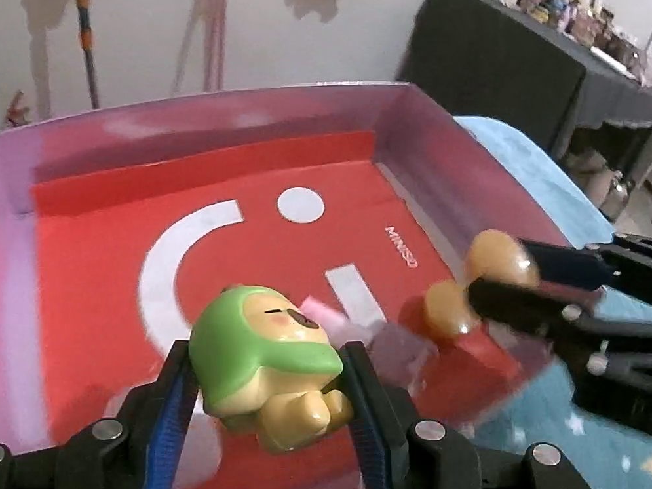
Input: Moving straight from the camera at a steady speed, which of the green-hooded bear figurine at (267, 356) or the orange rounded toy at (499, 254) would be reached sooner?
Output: The green-hooded bear figurine
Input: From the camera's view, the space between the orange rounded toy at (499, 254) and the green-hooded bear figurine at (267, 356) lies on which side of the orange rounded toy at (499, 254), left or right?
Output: Left
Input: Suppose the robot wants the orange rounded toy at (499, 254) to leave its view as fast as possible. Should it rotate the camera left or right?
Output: Left
